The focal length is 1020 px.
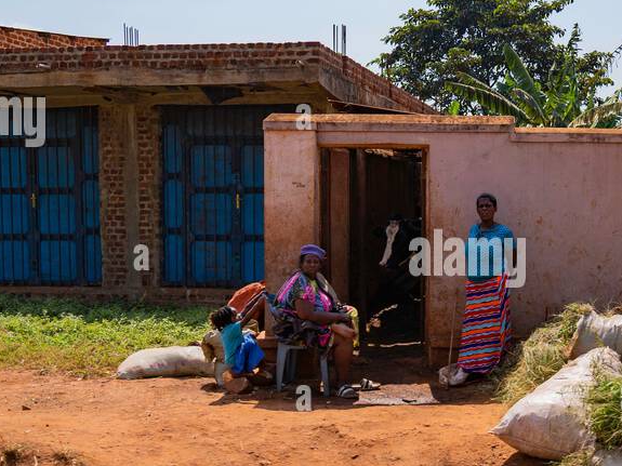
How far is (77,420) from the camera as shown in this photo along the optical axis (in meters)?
7.62

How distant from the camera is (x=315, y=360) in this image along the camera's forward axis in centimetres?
906

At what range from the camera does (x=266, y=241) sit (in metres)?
9.66

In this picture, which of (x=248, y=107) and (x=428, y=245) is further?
(x=248, y=107)

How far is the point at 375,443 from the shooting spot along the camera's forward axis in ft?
23.0

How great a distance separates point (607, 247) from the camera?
970 centimetres

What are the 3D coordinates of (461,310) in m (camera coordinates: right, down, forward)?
(1.43, 0.74, 9.65)

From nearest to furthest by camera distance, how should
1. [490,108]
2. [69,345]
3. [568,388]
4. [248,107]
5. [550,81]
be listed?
[568,388] → [69,345] → [248,107] → [490,108] → [550,81]

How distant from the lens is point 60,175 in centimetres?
1522

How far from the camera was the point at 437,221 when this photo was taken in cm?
978

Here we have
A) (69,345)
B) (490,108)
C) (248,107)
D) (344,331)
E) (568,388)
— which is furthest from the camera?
(490,108)

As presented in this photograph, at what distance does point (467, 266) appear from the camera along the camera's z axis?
30.4 feet

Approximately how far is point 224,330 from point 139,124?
6.32m

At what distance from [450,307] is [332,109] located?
5.31m

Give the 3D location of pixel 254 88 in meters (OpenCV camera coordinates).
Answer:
(-0.70, -1.87, 13.73)

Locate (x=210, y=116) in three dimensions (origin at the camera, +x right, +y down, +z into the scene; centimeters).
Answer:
(-133, -158, 1447)

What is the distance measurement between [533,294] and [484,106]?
35.4ft

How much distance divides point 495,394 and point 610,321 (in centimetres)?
151

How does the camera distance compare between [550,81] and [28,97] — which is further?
[550,81]

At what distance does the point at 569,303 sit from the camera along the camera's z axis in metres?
9.42

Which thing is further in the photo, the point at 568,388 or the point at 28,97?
the point at 28,97

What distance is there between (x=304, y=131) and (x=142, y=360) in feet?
8.50

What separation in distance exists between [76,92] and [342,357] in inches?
292
